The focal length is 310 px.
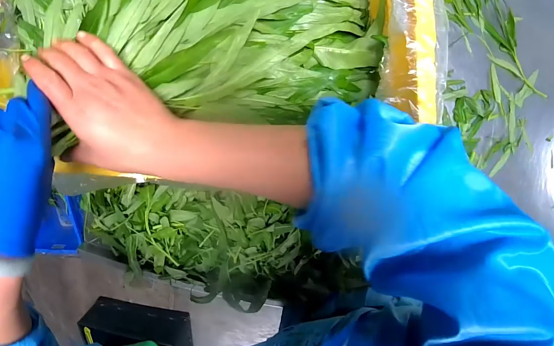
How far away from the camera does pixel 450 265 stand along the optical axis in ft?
0.60

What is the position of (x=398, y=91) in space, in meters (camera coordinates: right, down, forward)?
(0.123, -0.078, 0.286)

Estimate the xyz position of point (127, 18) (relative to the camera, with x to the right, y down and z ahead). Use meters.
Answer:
(-0.143, -0.151, 0.251)

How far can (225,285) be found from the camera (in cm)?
59.6

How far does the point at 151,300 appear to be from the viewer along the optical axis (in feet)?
5.40

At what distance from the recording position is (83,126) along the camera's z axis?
21.6 cm

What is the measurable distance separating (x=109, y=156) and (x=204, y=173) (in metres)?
0.08

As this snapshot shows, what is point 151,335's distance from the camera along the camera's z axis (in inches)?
63.09

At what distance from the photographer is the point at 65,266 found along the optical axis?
5.079 ft

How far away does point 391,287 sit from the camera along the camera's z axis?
22.4 cm

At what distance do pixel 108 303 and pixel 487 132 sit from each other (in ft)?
6.51

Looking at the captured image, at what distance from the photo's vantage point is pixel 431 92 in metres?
0.28

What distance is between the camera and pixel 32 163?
0.546ft

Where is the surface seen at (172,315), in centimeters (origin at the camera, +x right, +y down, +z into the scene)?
(-57.0, 82.7, 157.8)
